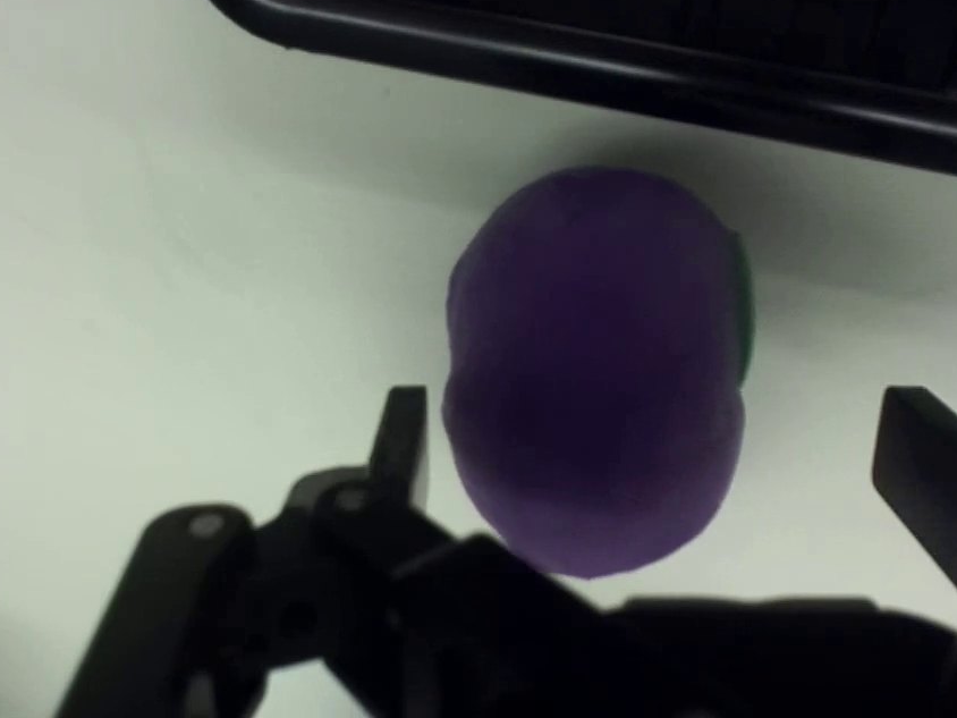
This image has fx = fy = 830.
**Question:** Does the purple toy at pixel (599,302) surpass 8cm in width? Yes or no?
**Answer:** No.

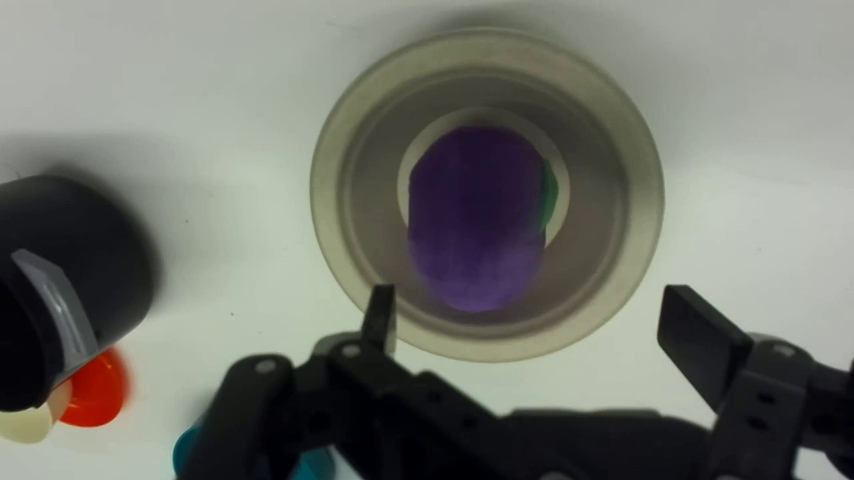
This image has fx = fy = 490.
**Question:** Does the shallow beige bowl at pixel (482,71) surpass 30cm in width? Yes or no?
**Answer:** No.

